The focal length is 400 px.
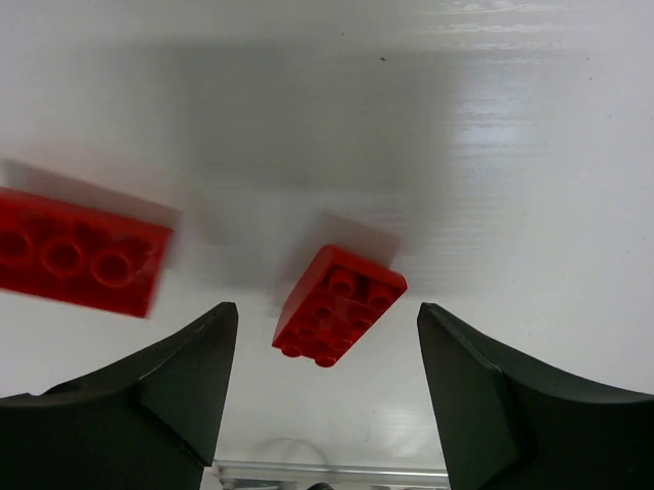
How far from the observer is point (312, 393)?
24.8 cm

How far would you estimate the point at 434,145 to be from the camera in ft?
0.422

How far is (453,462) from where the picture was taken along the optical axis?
104 mm

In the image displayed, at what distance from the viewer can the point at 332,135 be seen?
0.419ft

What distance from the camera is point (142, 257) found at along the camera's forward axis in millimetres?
140

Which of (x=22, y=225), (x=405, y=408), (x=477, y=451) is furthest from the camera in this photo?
(x=405, y=408)

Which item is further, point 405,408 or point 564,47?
point 405,408

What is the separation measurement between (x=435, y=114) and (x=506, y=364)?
7.5cm

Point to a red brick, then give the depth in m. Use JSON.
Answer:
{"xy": [339, 303], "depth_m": 0.156}

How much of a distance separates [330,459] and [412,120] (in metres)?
0.292

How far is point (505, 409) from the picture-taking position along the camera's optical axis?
0.072m

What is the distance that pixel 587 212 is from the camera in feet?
0.470

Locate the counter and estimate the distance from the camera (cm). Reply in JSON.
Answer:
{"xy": [460, 123], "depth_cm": 12.3}

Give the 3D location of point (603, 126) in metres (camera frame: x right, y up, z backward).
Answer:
(0.082, 0.038, -0.121)

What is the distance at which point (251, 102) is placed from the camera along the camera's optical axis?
122mm

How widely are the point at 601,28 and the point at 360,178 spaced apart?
3.04 inches

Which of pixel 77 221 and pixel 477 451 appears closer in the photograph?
pixel 477 451

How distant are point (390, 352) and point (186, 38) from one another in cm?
16.8

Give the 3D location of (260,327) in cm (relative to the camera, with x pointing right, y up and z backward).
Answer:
(-3.7, -3.9, -20.2)
